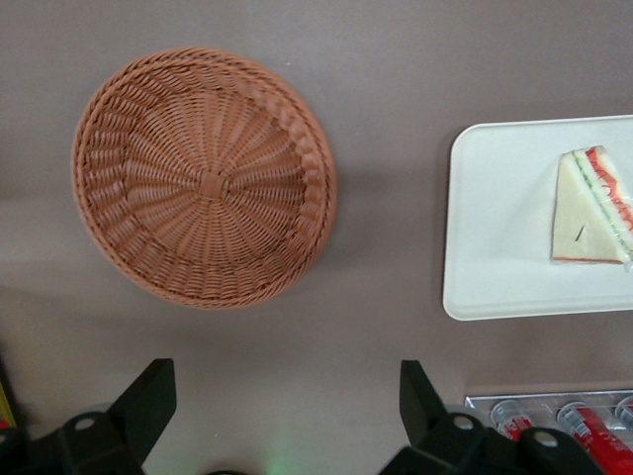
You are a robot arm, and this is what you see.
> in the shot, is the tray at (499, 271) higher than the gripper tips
yes
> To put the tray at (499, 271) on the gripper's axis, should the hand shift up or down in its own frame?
down
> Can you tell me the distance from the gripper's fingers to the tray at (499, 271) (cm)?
44.5 cm
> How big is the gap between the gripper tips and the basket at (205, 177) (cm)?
34.6 cm
